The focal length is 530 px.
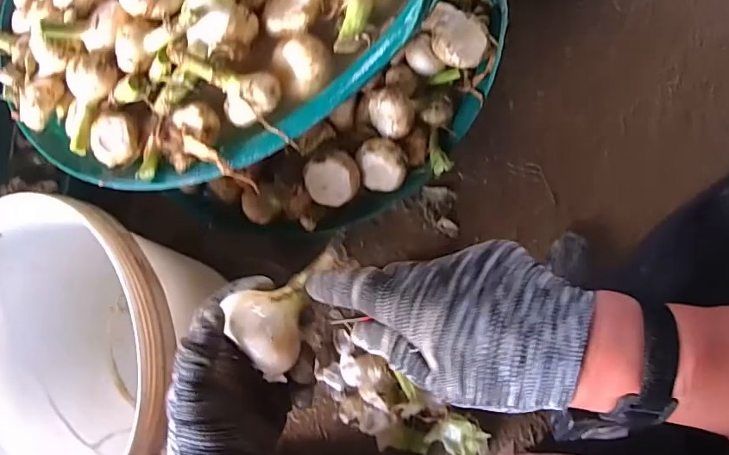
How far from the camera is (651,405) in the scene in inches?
9.39

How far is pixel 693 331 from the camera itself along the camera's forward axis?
0.786 ft

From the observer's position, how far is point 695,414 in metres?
0.236

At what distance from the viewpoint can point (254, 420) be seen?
1.063ft

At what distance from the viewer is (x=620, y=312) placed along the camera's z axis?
0.833 ft

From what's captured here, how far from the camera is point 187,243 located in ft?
2.869

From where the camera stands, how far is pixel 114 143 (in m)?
0.424

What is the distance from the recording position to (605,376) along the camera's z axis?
9.60 inches

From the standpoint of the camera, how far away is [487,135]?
2.486 ft
